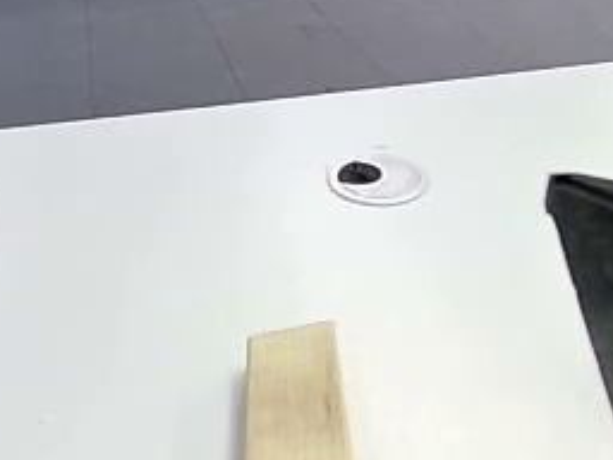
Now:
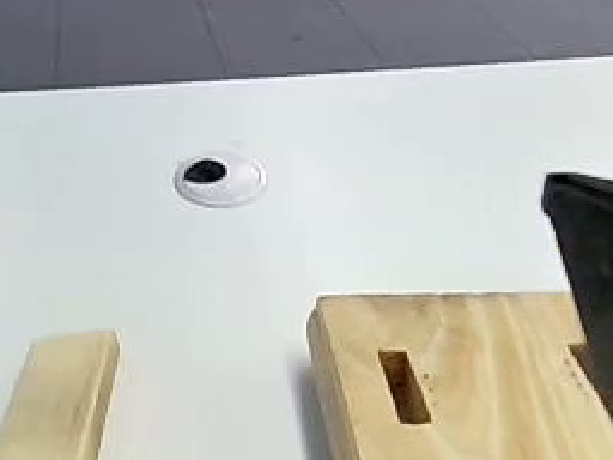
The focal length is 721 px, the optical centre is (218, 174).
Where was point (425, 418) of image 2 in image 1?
out of view
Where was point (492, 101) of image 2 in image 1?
out of view
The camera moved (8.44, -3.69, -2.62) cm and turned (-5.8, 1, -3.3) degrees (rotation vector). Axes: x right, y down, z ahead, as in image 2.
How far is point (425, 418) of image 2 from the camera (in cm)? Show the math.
Same point in image 1: out of view, so can't triangulate
Estimated depth ≈ 24.8 cm
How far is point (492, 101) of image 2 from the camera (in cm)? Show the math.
Same point in image 1: out of view, so can't triangulate
Estimated depth ≈ 53.2 cm
